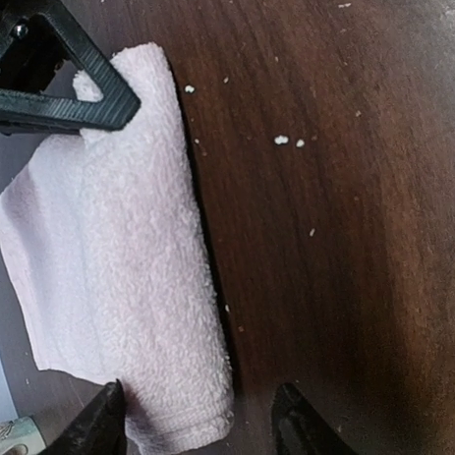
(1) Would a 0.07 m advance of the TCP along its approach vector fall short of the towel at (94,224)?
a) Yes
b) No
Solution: b
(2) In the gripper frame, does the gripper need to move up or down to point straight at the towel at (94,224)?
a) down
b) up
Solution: b
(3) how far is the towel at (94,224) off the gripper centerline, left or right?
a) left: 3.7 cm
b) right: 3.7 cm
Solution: a
